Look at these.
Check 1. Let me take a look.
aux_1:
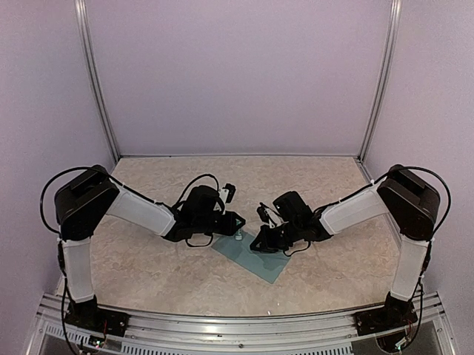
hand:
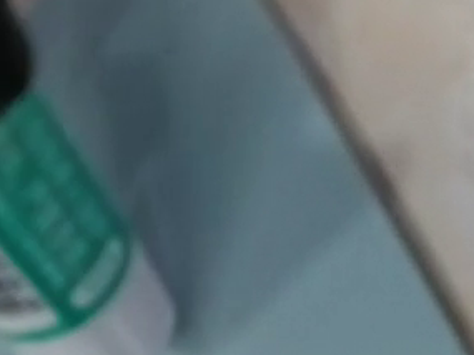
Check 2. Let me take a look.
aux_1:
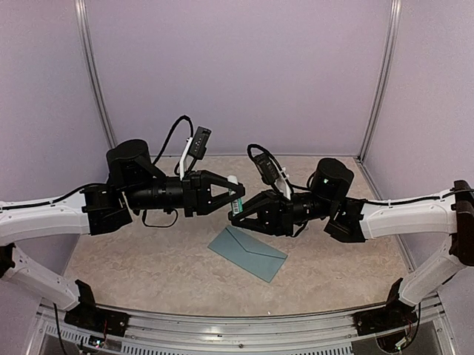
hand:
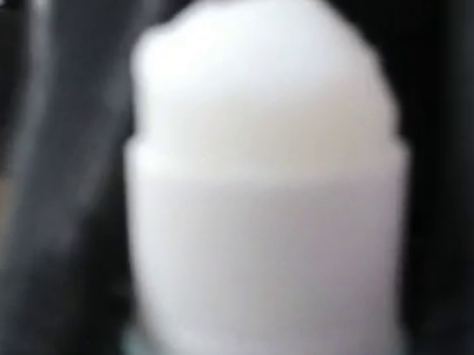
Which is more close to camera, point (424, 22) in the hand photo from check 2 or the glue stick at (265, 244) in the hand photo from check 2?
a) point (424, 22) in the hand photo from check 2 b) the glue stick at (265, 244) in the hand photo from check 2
b) the glue stick at (265, 244) in the hand photo from check 2
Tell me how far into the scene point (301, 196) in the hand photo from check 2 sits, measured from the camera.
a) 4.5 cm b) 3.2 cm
a) 4.5 cm
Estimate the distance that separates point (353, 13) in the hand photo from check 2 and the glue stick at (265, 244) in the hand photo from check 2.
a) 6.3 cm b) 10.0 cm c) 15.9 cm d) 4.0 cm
a) 6.3 cm
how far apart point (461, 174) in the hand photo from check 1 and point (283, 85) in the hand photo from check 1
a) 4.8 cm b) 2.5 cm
b) 2.5 cm
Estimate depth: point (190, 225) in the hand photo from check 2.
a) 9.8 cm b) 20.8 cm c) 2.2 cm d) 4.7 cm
d) 4.7 cm
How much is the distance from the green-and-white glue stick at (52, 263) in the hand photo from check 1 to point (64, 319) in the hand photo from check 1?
0.8 cm
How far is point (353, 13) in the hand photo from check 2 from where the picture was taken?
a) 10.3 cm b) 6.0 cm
a) 10.3 cm
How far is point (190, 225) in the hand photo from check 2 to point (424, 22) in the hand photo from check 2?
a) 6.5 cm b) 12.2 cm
a) 6.5 cm
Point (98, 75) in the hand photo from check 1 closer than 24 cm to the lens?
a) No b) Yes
b) Yes
